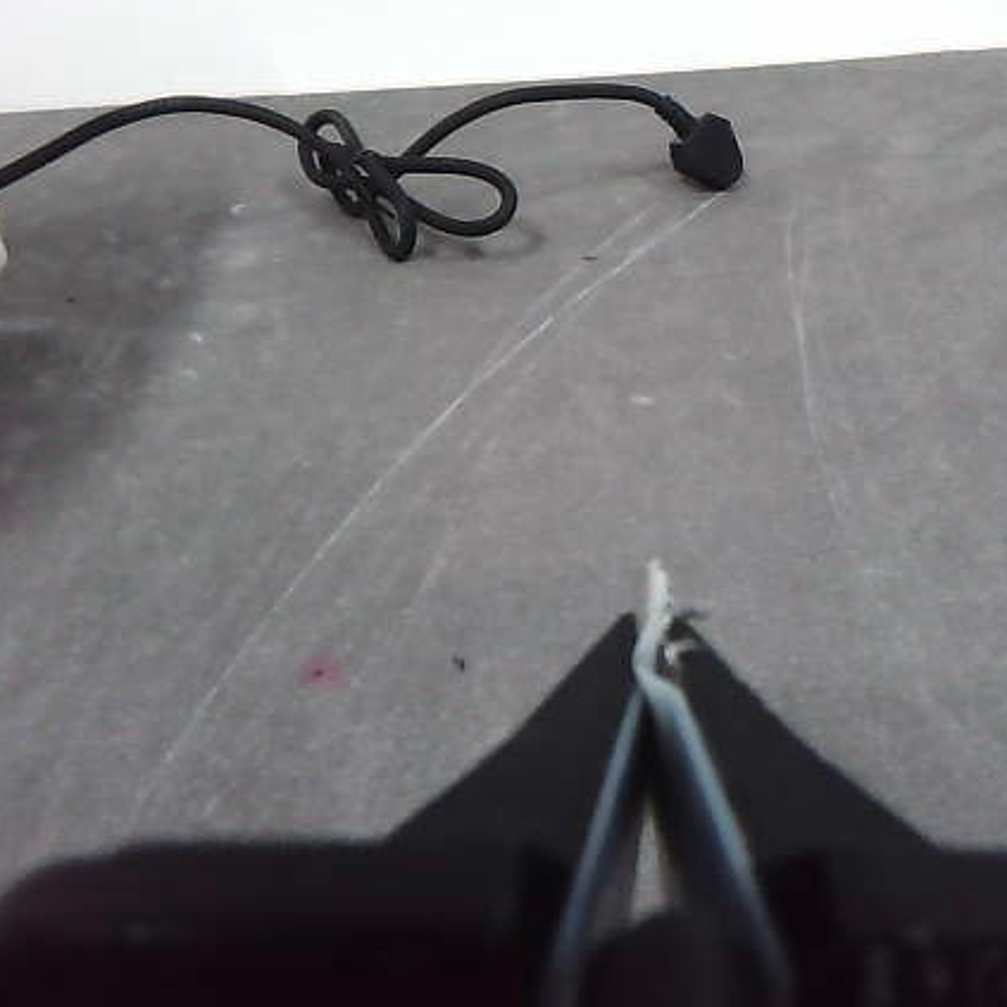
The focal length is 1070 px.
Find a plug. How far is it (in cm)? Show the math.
Location: (708, 158)
Edge pixels: (688, 130), (734, 182)
Size in the image = √((734 − 688)² + (182 − 130)²) = 69 px
True size ≈ 3.5 cm
Distance = focal length × true size ÷ size in the image = 1070 × 3.5 ÷ 69 = 54.3 cm
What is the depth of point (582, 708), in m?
0.100
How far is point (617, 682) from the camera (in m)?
0.106
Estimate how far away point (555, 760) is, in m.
0.090
